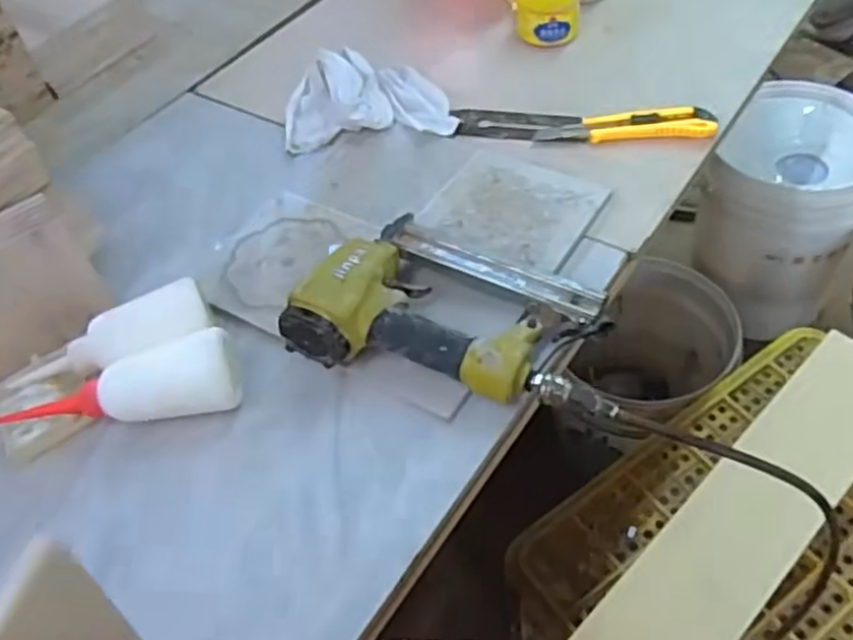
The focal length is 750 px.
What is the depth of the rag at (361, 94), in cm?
84.0
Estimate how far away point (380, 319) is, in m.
0.581
